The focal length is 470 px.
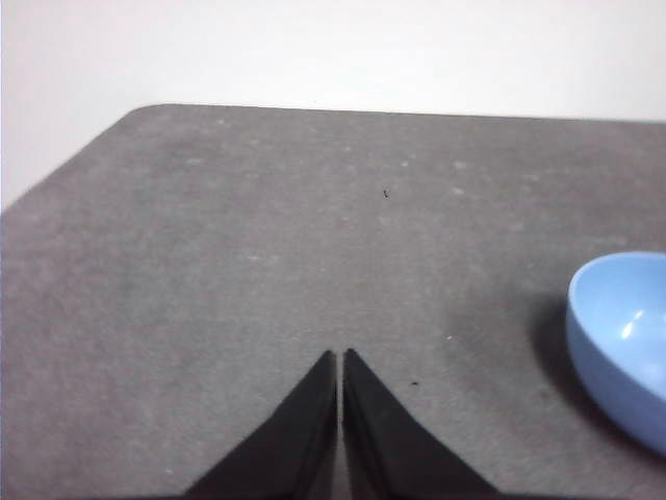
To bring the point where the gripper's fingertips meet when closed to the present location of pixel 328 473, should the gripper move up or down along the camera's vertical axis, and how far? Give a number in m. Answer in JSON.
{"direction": "down", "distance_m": 0.019}

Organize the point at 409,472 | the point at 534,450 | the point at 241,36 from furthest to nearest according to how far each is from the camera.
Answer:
the point at 241,36 → the point at 534,450 → the point at 409,472

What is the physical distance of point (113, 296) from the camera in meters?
0.32

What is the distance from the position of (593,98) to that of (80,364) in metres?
0.71

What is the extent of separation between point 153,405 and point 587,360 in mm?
225

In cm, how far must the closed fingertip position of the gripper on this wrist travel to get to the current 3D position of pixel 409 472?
5.4

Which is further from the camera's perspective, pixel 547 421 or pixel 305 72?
pixel 305 72

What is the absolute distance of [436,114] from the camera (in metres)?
0.69

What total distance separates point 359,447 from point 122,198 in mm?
417

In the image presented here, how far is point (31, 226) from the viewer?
394 mm

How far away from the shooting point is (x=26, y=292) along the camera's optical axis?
0.32m

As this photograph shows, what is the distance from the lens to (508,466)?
23.1 cm

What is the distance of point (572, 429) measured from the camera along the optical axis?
9.82 inches

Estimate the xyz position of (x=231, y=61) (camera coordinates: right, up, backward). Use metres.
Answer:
(-0.151, 0.261, -0.657)

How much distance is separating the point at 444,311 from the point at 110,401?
0.21 metres

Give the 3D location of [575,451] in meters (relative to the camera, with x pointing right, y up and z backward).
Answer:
(0.118, -0.101, -0.239)

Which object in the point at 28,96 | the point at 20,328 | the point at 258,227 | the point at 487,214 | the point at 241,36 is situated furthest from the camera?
the point at 28,96

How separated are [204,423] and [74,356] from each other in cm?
9.6

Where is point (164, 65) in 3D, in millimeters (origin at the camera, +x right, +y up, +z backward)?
(-244, 258, -660)

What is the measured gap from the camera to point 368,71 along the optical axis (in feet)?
2.17

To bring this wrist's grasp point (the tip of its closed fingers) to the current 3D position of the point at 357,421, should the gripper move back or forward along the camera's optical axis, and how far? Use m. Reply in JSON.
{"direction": "back", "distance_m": 0.033}

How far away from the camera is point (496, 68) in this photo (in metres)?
0.66

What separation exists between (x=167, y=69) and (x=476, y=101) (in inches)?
17.26

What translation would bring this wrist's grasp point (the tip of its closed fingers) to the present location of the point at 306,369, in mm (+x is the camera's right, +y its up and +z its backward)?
(-21, -40, -153)

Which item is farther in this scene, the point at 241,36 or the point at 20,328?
the point at 241,36

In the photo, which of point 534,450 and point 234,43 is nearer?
point 534,450

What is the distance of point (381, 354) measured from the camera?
0.947 feet
